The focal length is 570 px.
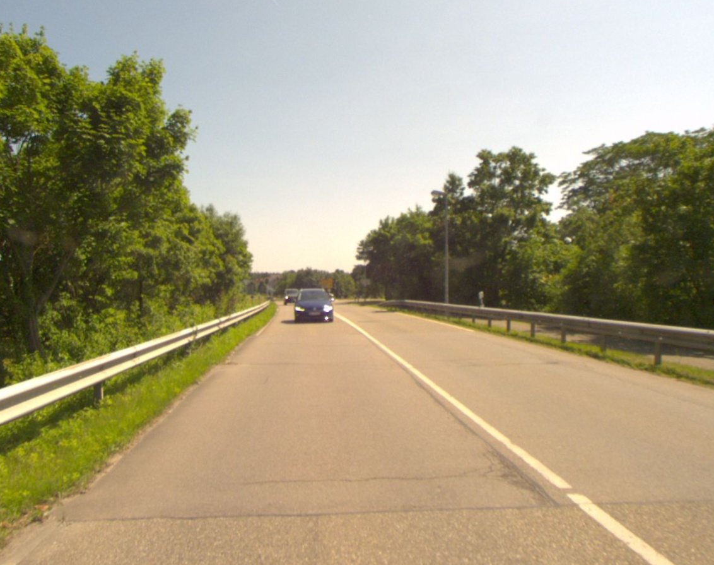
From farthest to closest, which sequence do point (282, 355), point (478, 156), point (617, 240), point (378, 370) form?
point (478, 156) > point (617, 240) > point (282, 355) > point (378, 370)

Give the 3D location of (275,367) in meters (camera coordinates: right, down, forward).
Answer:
(-1.76, 1.79, 11.98)

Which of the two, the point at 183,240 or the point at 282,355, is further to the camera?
the point at 183,240

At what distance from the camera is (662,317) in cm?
1991

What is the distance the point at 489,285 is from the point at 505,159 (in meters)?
9.97

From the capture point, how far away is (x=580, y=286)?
85.1 feet

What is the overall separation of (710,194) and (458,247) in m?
21.5

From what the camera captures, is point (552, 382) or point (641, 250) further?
point (641, 250)

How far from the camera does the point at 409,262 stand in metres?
56.4

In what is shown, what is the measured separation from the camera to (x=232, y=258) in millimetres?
48860

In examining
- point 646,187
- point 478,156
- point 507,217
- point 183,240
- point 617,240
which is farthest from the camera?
point 478,156

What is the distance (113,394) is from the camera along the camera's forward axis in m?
8.23

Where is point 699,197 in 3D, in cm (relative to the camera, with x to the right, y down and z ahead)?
(1052, -261, 1884)

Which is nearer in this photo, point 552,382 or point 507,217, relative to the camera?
point 552,382

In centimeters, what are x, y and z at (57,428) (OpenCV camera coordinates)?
(-342, 165, 621)

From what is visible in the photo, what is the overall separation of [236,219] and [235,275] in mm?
5940

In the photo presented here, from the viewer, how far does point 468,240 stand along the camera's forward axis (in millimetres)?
37448

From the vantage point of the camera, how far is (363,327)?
74.1 ft

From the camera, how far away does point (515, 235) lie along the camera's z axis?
36559mm

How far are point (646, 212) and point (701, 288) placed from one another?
291 cm

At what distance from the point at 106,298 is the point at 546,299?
24.2 m

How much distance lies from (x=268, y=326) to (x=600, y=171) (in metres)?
62.3

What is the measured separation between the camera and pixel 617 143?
6960 centimetres
